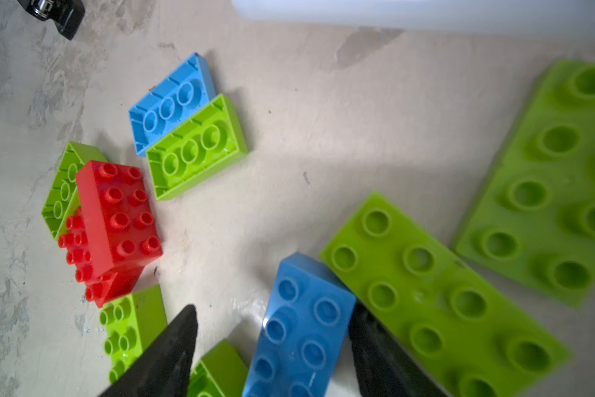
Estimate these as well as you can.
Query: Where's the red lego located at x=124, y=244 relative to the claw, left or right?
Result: left
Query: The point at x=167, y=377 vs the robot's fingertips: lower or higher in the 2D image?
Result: lower
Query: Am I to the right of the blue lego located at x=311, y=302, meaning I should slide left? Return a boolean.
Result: false
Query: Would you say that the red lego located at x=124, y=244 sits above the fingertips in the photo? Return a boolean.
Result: true
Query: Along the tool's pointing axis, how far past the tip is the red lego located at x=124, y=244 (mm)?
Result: 43 millimetres
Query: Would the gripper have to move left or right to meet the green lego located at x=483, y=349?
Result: right
